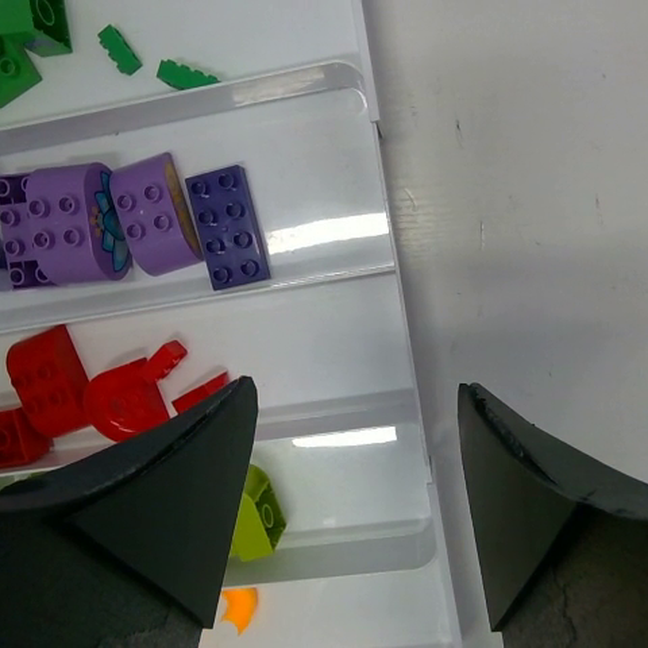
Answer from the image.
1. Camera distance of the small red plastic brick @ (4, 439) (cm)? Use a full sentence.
Along the camera's viewing axis, the small red plastic brick @ (4, 439) is 30.5 cm out.
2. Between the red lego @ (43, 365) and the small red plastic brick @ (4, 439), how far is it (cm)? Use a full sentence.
As the crow flies, the small red plastic brick @ (4, 439) to the red lego @ (43, 365) is 5.4 cm.
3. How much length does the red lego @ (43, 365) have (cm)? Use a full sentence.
A ruler laid along the red lego @ (43, 365) would read about 5.9 cm.
